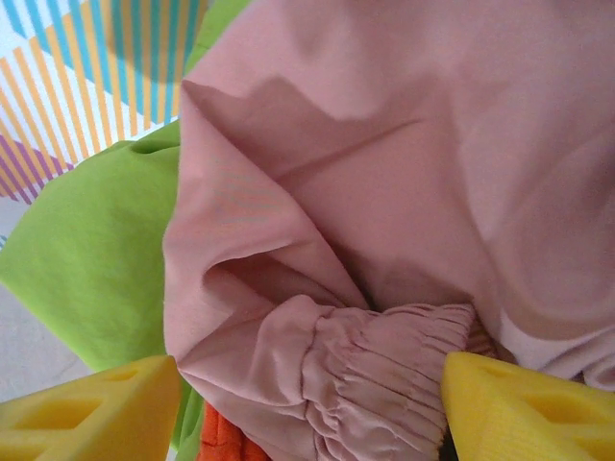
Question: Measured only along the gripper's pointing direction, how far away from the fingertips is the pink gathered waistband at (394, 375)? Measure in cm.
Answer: 0.6 centimeters.

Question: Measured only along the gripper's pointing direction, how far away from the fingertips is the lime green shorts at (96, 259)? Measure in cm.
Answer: 5.3 centimeters.

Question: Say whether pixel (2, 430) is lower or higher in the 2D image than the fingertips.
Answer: Lower.

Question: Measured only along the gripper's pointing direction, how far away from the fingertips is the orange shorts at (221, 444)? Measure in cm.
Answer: 1.3 centimeters.

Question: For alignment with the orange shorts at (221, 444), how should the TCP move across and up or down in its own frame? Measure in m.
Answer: Left by 0.029 meters / down by 0.046 meters.

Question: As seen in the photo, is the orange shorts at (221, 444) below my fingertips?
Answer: Yes.

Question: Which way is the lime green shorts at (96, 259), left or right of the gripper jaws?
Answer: Left.

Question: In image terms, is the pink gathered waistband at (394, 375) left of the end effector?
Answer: No.

